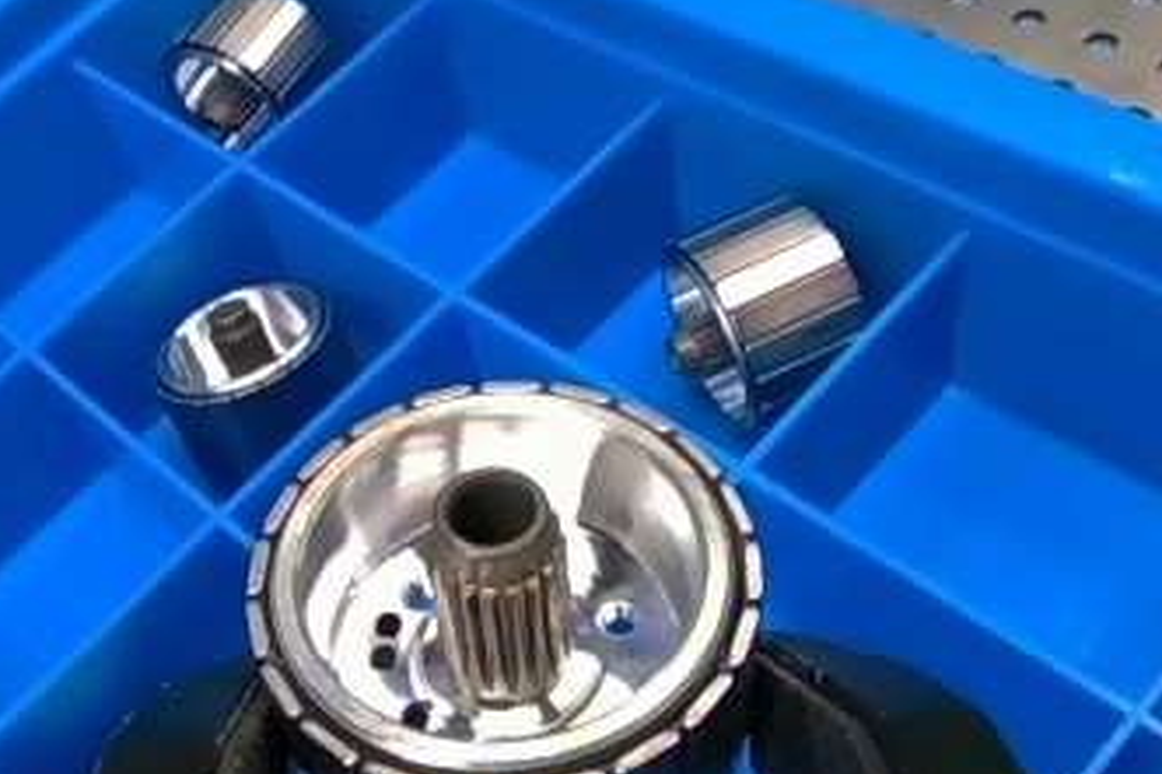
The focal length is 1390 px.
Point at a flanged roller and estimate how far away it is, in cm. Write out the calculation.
Location: (502, 607)
Endpoints: (253, 651), (750, 651)
Size in pixels = 750 - 253 = 497 px
Physical size ~ 3.6 cm
Depth = focal length * physical size / size in pixels = 1390 * 3.6 / 497 = 10.1 cm
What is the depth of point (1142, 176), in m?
0.186
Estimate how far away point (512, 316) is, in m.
0.242
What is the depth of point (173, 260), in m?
0.258
